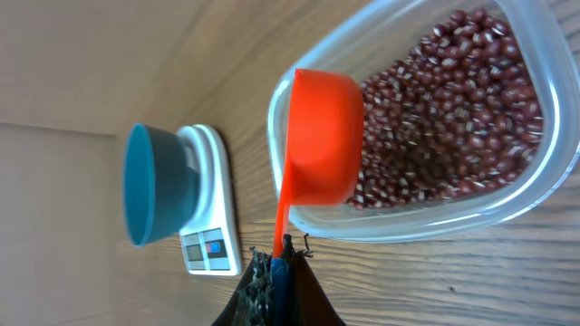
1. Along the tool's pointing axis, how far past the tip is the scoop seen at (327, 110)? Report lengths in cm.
roughly 4.1 centimeters
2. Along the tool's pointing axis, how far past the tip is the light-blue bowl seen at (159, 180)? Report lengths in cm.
roughly 22.7 centimeters
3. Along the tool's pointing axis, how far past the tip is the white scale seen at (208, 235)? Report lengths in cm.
roughly 25.3 centimeters
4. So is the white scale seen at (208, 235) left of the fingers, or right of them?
left
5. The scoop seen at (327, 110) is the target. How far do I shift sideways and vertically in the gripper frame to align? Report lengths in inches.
right by 0.6 inches, up by 1.6 inches
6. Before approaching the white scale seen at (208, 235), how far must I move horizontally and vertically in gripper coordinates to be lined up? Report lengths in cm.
left by 11.0 centimeters, down by 19.0 centimeters
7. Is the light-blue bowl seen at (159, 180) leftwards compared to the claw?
yes
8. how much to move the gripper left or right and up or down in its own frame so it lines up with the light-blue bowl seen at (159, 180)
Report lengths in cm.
left by 14.9 centimeters, down by 9.0 centimeters
